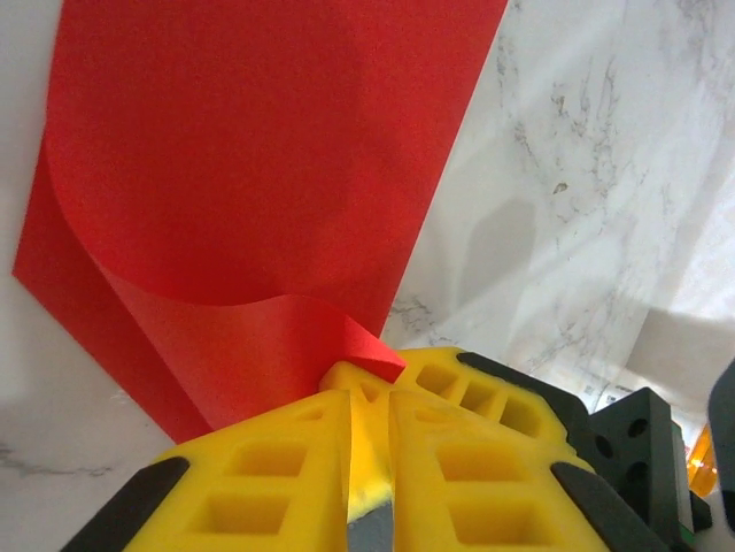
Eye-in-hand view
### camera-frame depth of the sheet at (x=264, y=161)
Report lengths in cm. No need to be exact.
9

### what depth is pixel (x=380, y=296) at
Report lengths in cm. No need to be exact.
14

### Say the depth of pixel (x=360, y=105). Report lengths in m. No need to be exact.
0.11

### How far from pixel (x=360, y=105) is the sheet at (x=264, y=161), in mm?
29

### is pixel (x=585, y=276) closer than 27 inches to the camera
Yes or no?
Yes

